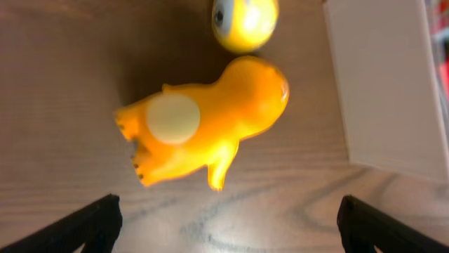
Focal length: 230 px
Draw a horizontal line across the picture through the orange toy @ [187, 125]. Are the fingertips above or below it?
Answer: The fingertips appear below the orange toy @ [187, 125] in the picture.
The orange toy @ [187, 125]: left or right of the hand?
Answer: Left!
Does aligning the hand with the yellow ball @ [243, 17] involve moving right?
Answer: yes
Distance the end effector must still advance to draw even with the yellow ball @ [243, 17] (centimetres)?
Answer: Still 12.6 cm.
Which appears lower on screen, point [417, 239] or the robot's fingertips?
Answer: In the picture, point [417, 239] appears lower than the robot's fingertips.
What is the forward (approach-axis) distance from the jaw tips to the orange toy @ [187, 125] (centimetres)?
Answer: Roughly 7.3 cm.
